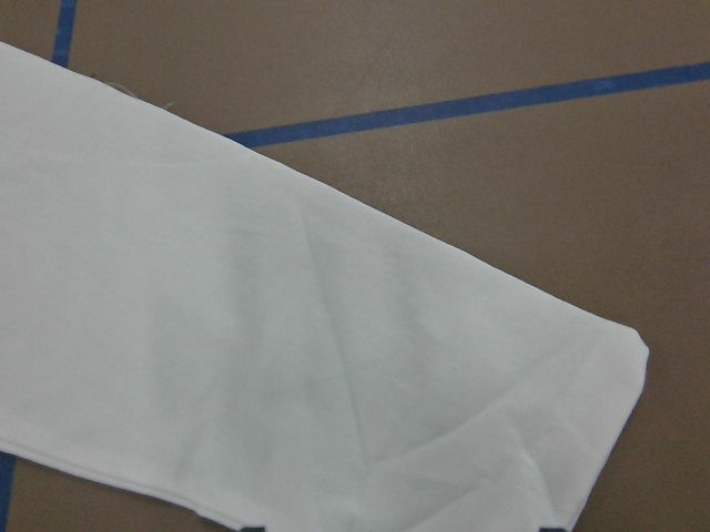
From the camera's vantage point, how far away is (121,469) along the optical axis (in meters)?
0.201

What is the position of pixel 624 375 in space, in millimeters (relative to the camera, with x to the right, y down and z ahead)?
(104, 43, 200)

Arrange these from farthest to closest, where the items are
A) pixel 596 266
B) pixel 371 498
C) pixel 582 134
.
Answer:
pixel 582 134 → pixel 596 266 → pixel 371 498

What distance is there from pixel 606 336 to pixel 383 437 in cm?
9.8

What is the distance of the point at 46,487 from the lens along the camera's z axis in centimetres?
20.1

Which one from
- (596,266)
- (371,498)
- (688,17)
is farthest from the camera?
(688,17)

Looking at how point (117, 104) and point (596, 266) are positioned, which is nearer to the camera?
point (596, 266)

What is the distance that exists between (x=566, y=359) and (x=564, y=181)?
0.271ft

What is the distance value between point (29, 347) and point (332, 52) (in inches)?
7.99

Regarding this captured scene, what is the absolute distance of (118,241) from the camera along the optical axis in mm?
239

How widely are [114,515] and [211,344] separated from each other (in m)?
0.073

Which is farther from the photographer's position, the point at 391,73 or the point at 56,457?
the point at 391,73

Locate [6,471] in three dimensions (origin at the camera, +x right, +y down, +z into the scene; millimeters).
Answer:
(-141, 83, 205)

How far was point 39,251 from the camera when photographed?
0.790 feet

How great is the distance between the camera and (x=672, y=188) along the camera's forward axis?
9.00 inches

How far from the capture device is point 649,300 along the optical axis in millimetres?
211

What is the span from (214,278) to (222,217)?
0.099 ft

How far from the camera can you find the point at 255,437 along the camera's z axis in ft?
0.663

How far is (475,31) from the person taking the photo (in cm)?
26.9

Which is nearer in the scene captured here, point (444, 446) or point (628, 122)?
point (444, 446)

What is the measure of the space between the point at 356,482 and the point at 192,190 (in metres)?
0.151

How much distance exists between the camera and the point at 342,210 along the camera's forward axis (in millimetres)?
236

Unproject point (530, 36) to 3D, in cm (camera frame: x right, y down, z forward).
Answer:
(9.0, -11.8, 26.5)
